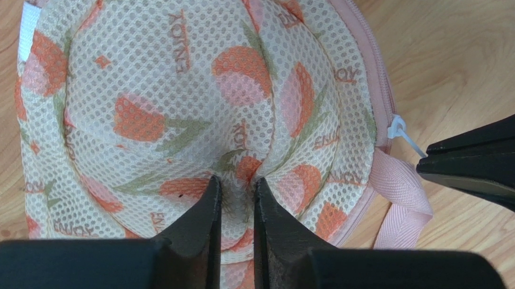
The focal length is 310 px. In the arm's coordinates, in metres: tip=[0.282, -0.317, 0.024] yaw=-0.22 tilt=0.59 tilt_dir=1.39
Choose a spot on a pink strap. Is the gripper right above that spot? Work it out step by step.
Pink strap: at (395, 182)
Going straight down, the gripper lands at: (240, 173)
Error right in the image: about 0.070 m
Error up in the image: about 0.006 m (measured in the arm's xy plane; from this camera angle, the point appears below the landing spot)
Image right, in the arm's axes = (cos(yaw), sin(yaw)) = (cos(-0.22), sin(-0.22)) = (0.976, -0.218)
Image up, in the arm's axes = (-sin(yaw), cos(yaw)) = (0.218, 0.976)
Move = error right * image right + error up * image up = 0.070 * (0.976, -0.218) + 0.006 * (0.218, 0.976) = (0.070, -0.009) m
Target = tip + move = (0.282, -0.317) + (0.070, -0.009) = (0.352, -0.326) m
Distance to move = sqrt(0.070^2 + (-0.009)^2) = 0.071 m
Lined up (within 0.02 m)? 0.071 >= 0.02, so no
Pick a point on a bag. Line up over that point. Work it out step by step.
Bag: at (202, 76)
Going straight down, the gripper lands at: (240, 173)
Error right in the image: about -0.015 m
Error up in the image: about 0.053 m
Image right, in the arm's axes = (cos(yaw), sin(yaw)) = (cos(-0.22), sin(-0.22)) = (0.976, -0.218)
Image up, in the arm's axes = (-sin(yaw), cos(yaw)) = (0.218, 0.976)
Move = error right * image right + error up * image up = -0.015 * (0.976, -0.218) + 0.053 * (0.218, 0.976) = (-0.003, 0.055) m
Target = tip + move = (0.282, -0.317) + (-0.003, 0.055) = (0.279, -0.262) m
Distance to move = sqrt((-0.003)^2 + 0.055^2) = 0.055 m
Already lined up (within 0.02 m)? 0.055 >= 0.02, so no
